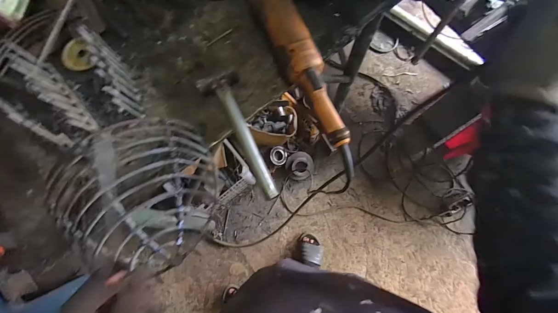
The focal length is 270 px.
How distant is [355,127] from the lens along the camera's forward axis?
54.53 inches

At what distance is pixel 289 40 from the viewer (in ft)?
1.427

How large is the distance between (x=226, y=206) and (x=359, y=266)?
0.675m

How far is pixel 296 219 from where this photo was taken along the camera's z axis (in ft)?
4.201

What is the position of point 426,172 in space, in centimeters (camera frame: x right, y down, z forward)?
(71.5, 7.7, 129.9)

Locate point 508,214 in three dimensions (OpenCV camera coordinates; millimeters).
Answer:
(245, 62, 286)

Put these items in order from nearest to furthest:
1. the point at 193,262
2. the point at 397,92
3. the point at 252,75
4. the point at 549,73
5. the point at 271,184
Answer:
the point at 549,73 < the point at 271,184 < the point at 252,75 < the point at 193,262 < the point at 397,92

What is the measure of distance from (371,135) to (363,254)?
56.5 cm

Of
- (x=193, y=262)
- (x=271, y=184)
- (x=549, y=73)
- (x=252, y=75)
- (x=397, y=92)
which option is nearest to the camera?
(x=549, y=73)

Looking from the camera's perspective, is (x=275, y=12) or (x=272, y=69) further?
(x=272, y=69)

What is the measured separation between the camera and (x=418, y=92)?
1353 mm

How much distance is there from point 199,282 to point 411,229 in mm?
1013

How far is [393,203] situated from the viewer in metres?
1.294

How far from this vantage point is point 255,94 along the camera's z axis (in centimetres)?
46.8

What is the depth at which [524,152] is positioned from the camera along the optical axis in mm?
280

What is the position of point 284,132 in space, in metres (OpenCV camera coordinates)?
(0.024, -0.108, 1.196)

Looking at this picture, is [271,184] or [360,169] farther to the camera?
[360,169]

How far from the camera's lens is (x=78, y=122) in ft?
1.298

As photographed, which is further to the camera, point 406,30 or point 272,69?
point 406,30

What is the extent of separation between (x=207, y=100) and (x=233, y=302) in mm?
333

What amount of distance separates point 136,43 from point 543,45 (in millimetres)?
599

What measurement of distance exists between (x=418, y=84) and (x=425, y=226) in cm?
71.4

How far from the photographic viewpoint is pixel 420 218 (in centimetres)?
126.5
